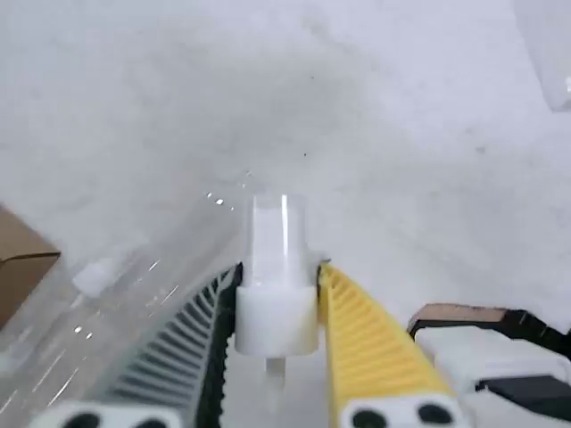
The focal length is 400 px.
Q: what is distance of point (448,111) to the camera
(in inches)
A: 10.8 inches.
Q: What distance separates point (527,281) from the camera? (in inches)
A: About 10.5 inches.
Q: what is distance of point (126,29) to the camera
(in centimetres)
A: The camera is 28.3 centimetres from point (126,29).
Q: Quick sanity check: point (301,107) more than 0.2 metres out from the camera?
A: Yes.
